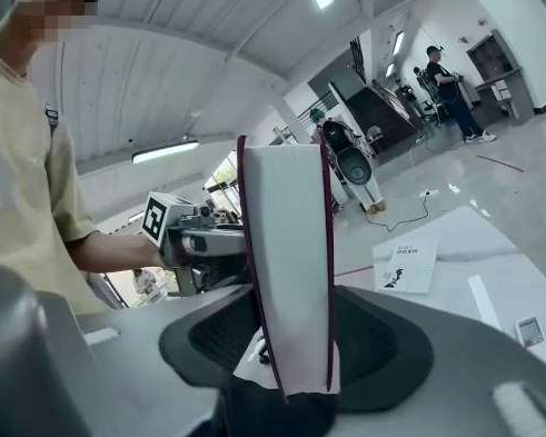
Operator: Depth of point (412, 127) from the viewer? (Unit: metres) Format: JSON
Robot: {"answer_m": 3.432}
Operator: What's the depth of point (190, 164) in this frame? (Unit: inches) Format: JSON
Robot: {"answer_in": 167.6}
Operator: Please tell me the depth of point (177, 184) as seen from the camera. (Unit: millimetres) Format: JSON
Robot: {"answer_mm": 4663}
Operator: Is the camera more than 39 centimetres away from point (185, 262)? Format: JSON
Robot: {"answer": false}
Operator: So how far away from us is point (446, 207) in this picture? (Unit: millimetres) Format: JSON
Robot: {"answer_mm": 1063}
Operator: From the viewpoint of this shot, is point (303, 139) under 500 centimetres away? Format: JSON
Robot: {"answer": true}
